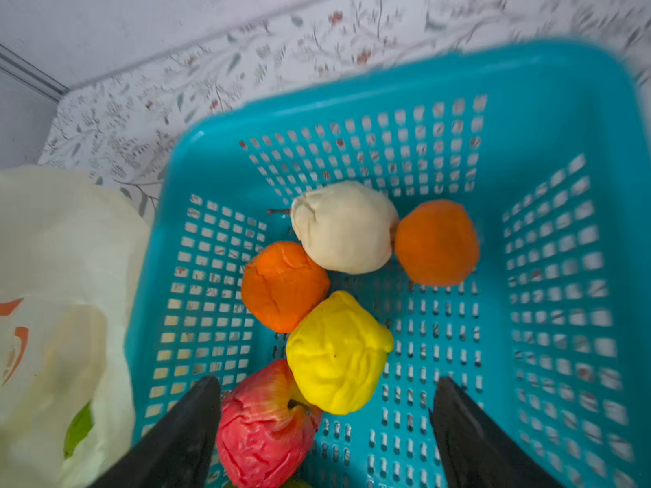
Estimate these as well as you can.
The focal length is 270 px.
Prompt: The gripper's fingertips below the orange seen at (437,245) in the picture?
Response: Yes.

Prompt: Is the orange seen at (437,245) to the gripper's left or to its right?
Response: In the photo, the orange seen at (437,245) is found to the right of the gripper.

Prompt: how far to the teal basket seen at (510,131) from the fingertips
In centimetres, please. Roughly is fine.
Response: The distance separating the teal basket seen at (510,131) from the fingertips is 16cm.

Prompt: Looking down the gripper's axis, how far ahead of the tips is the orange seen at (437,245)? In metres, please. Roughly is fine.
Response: The axial distance from the jaws to the orange seen at (437,245) is 0.09m.

